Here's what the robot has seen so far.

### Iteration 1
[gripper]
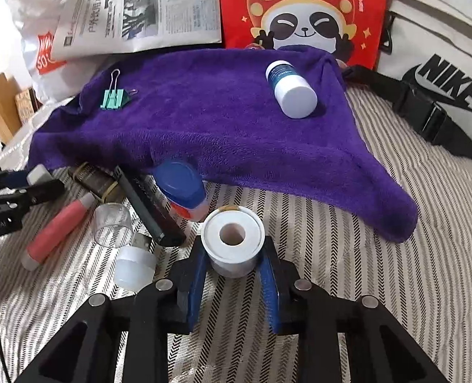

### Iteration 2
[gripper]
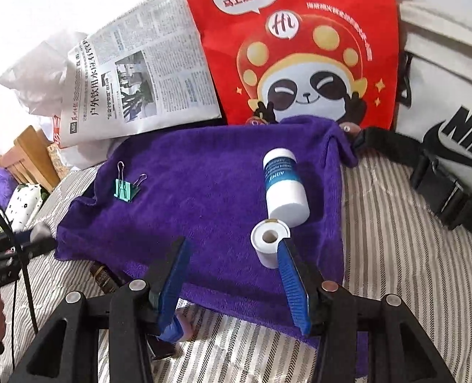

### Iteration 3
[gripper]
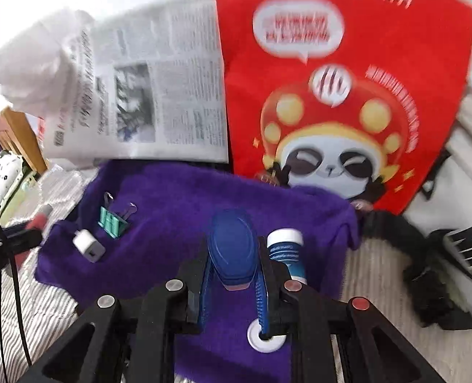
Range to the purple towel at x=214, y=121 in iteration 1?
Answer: 20 centimetres.
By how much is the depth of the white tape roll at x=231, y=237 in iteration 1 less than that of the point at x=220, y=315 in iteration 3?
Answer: 8 centimetres.
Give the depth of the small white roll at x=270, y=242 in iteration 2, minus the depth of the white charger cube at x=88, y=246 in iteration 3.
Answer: -5 centimetres.
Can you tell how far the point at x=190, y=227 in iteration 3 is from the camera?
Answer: 25 centimetres.
